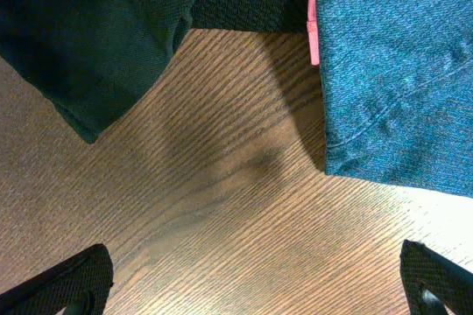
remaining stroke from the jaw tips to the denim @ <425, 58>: 5.3 centimeters.
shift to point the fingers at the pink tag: 2.6 centimeters to the right, 7.5 centimeters up.
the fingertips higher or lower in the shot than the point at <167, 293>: Higher.
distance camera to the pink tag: 11.0 centimeters.
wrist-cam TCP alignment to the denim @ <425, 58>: 7.5 centimeters to the right, 6.0 centimeters up.
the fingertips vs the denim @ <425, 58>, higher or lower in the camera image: Lower.
